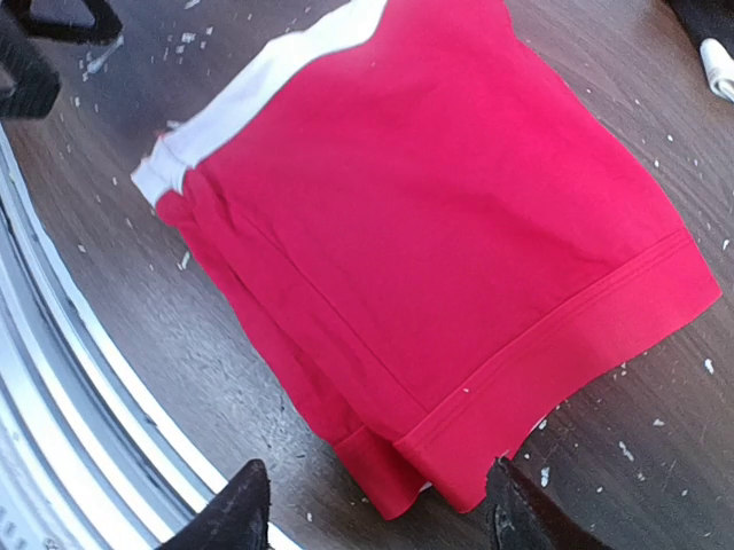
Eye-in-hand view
Estimate the distance from the camera to point (195, 521). about 2.4 inches
For this image, determine the depth of point (490, 371). about 5.1 inches
How far off is point (610, 380) from whoever took this picture? about 5.5 inches
Distance of point (375, 292) from the lens? about 5.5 inches
Depth reading at point (340, 364)? about 5.2 inches
Find the distance between point (452, 221) and the camera. about 5.7 inches
From where this photo was taken, how far away is point (395, 165)? about 5.9 inches
